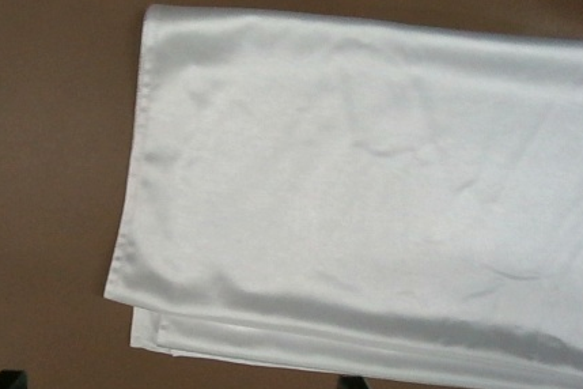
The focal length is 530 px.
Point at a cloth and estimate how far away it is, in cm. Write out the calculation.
Position in the image: (367, 197)
Edges: (373, 374), (411, 28)
Size in pixels = √((411 − 373)² + (374 − 28)²) = 348 px
Physical size ≈ 35.1 cm
Depth = focal length × physical size ÷ size in pixels = 530 × 35.1 ÷ 348 = 53.5 cm
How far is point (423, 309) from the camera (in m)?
0.527
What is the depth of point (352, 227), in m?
0.535
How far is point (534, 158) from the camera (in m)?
0.524
